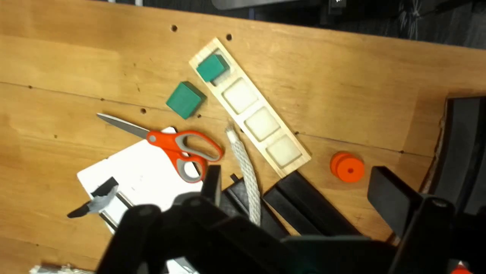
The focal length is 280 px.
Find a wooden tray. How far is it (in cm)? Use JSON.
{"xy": [252, 108], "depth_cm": 39.7}
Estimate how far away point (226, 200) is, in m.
0.435
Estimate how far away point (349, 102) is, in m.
0.378
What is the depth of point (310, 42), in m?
0.368
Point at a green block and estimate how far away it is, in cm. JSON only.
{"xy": [212, 67], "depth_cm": 37.3}
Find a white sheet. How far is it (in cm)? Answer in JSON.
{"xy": [148, 167], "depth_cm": 45.6}
